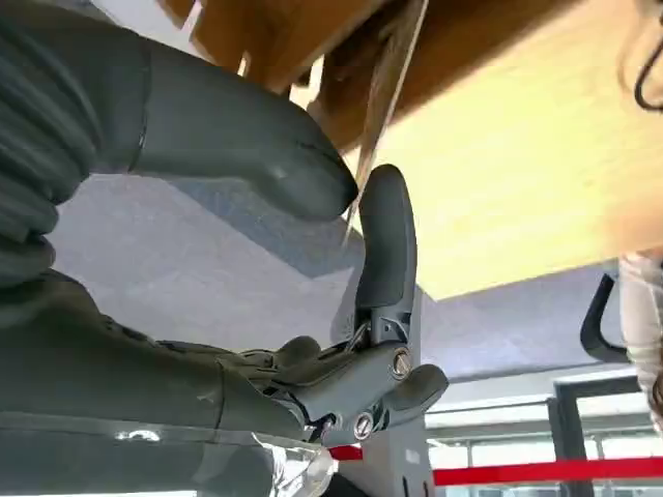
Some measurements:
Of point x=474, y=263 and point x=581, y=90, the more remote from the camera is point x=474, y=263.
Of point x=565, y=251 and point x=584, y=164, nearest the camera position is point x=584, y=164.
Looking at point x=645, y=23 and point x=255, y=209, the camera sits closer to point x=645, y=23.
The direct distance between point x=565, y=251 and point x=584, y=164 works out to 14.4 cm.
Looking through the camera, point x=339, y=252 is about 210.5 cm away.
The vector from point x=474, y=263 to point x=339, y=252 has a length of 159.2 cm.
